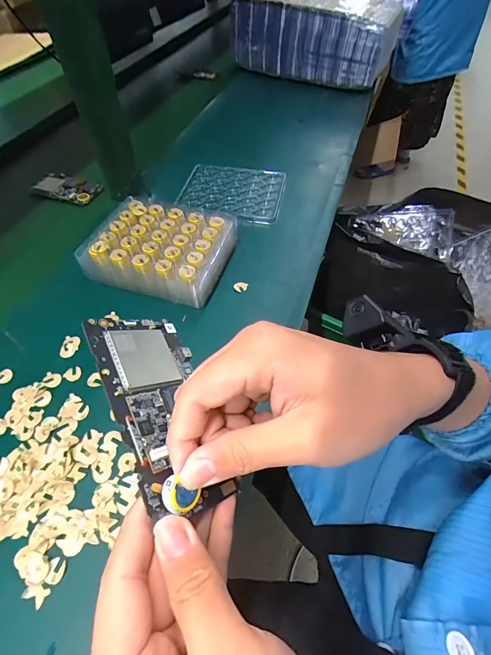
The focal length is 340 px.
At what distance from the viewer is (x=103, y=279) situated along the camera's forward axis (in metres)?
0.434

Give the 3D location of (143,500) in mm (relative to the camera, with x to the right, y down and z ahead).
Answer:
(-50, 85, 166)

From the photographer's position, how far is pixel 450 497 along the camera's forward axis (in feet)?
1.126

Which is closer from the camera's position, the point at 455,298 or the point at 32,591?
the point at 32,591

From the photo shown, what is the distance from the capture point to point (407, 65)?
1.431 meters

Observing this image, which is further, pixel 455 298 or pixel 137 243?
pixel 455 298

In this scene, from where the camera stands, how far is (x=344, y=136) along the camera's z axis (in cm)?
72.6

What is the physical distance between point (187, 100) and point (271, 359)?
1.056 meters

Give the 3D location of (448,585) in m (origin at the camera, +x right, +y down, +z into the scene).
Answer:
(0.154, 0.196, 0.257)

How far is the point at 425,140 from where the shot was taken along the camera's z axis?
1.846 metres

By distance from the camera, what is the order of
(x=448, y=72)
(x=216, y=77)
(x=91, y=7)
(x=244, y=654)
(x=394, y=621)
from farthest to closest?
(x=448, y=72) > (x=216, y=77) > (x=91, y=7) > (x=394, y=621) > (x=244, y=654)

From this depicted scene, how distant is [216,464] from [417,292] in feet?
1.550

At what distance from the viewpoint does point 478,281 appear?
2.141ft

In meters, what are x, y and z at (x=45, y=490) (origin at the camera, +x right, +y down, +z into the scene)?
(-0.180, 0.147, 0.305)

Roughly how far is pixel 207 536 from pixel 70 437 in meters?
0.211

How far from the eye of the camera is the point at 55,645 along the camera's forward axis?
0.249m

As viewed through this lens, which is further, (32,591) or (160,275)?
(160,275)

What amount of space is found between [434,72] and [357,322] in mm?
1809

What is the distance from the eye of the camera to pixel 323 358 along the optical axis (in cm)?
16.8

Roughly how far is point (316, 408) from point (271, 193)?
49.2 centimetres

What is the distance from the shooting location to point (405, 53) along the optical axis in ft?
4.433

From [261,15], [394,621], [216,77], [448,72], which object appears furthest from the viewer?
[448,72]

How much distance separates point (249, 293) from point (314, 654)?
16.50 inches
